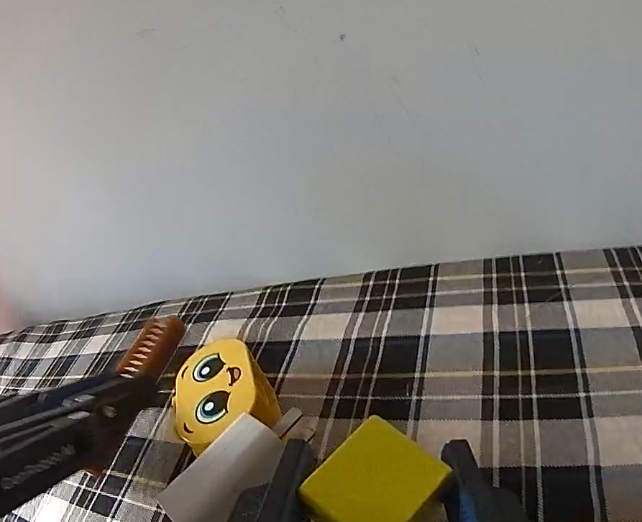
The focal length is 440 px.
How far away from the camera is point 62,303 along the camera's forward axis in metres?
0.395

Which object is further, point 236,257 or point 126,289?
point 126,289

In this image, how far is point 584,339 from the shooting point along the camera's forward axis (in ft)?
0.540

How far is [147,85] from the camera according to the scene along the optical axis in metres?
0.256

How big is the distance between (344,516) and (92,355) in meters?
0.292

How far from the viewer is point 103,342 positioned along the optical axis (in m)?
0.318

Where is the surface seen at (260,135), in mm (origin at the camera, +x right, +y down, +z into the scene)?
(-36, -75, 253)

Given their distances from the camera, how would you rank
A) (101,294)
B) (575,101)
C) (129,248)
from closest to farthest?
(575,101) < (129,248) < (101,294)

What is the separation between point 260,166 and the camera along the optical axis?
0.263m

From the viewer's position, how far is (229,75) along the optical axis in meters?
0.239

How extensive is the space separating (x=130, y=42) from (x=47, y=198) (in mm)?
167

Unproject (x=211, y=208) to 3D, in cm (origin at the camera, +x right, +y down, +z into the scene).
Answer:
(-7.3, -3.6, 28.8)

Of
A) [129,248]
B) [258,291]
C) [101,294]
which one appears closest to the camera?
[258,291]

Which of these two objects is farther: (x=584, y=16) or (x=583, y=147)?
(x=583, y=147)

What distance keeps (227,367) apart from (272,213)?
11.9 centimetres

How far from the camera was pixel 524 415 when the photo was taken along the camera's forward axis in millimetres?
146

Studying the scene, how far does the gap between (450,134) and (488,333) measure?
0.345 ft

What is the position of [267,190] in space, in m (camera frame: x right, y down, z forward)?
(-0.033, -0.044, 0.270)

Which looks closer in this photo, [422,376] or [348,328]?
[422,376]

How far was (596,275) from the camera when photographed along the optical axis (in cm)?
19.5

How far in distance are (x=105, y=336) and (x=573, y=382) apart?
328 millimetres

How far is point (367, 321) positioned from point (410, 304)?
25 millimetres

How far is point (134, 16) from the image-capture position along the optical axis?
0.233 metres
